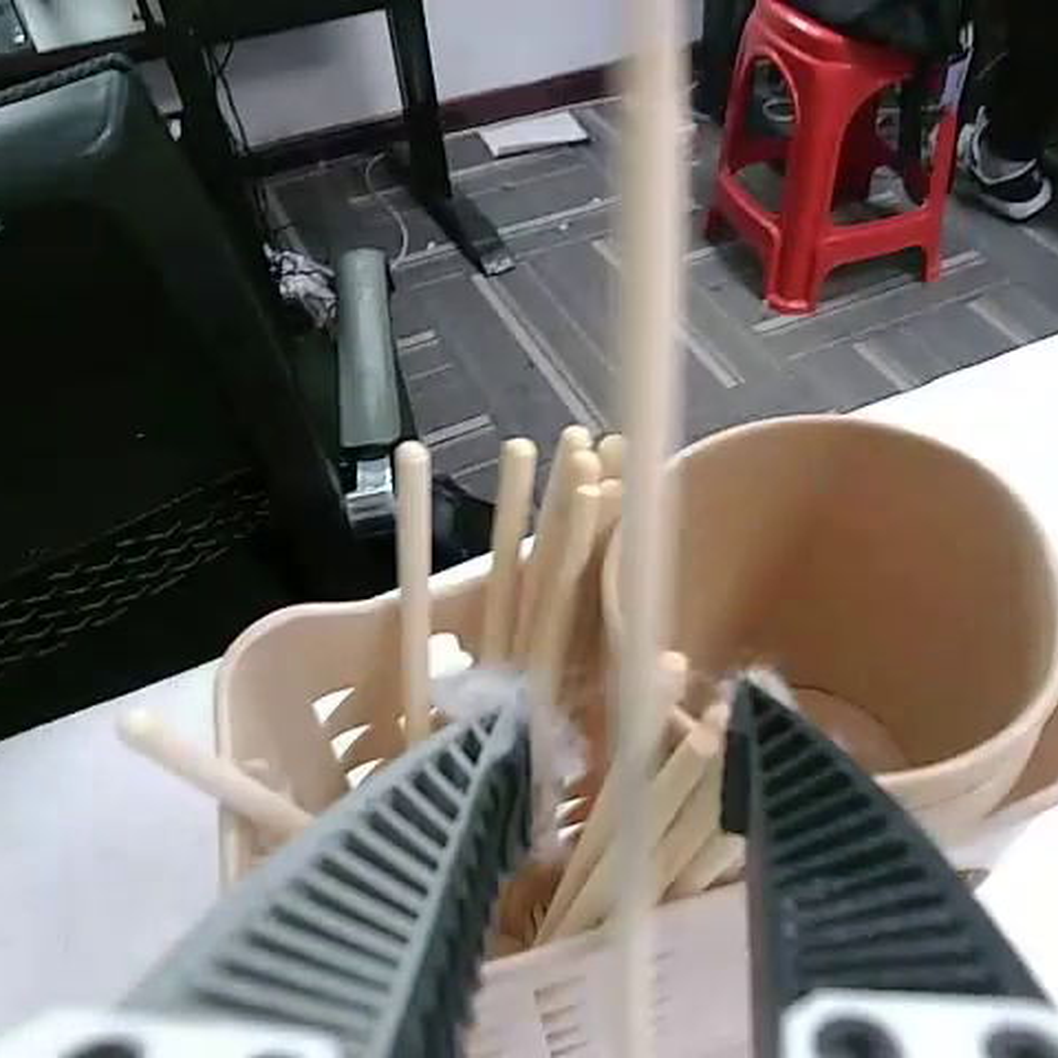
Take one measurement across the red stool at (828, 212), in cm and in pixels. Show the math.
Real span ≈ 38.5 cm
Endpoints: (811, 312), (859, 43)
Apparent span = √((859 − 811)² + (312 − 43)²) = 273 px
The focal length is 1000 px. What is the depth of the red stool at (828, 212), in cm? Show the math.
Distance from the camera = focal length × real span ÷ apparent span = 1000 × 38.5 ÷ 273 = 141.0 cm
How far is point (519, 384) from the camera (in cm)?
148.9
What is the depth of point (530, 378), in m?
1.499
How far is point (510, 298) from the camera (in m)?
1.615
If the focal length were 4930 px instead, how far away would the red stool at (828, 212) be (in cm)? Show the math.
Distance from the camera = focal length × real span ÷ apparent span = 4930 × 38.5 ÷ 273 = 695.3 cm
